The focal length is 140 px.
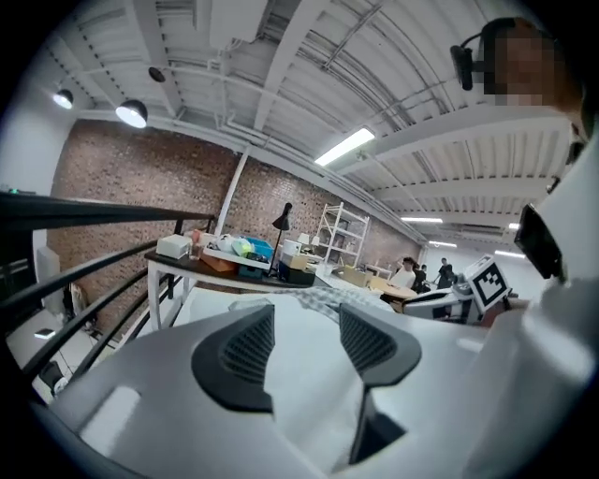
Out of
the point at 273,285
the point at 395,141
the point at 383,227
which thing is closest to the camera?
the point at 273,285

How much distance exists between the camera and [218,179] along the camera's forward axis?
8.104 ft

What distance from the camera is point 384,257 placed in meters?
4.640

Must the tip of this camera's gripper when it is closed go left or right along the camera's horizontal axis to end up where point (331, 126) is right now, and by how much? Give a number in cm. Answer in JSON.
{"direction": "right", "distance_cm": 38.7}

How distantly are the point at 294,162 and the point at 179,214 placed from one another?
2.679 meters

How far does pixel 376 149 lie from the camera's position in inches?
76.72

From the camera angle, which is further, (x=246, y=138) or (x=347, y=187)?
(x=347, y=187)

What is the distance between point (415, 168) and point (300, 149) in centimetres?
246.5

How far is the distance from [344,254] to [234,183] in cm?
322.7

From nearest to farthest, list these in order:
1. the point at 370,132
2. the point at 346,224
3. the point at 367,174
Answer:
the point at 370,132 < the point at 367,174 < the point at 346,224

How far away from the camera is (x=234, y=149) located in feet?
8.114

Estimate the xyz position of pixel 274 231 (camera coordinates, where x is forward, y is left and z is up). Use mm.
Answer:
(3037, 624, 96)

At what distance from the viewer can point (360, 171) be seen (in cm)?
309.0

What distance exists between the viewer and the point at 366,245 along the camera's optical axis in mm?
4201

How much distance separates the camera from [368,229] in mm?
4170

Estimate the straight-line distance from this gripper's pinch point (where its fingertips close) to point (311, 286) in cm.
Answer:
88.4

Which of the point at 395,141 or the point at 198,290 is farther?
the point at 395,141

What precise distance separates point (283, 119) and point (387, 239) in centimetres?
478.8

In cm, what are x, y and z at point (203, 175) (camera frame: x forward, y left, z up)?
(234.0, 197.6, 120.2)

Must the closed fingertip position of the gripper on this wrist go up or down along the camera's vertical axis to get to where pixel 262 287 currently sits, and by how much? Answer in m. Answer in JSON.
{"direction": "down", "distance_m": 0.253}

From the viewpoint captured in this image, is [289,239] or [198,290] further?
[289,239]

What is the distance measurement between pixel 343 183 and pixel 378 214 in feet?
6.192

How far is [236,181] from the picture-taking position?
2491 mm

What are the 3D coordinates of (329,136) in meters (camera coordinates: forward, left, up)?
(2.253, -0.484, 1.829)

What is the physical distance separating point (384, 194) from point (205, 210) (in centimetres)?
432.1

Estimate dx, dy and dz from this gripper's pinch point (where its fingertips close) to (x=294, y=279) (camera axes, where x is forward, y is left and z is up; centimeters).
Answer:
(78.8, 6.7, -23.0)

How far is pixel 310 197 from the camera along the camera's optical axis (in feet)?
10.851
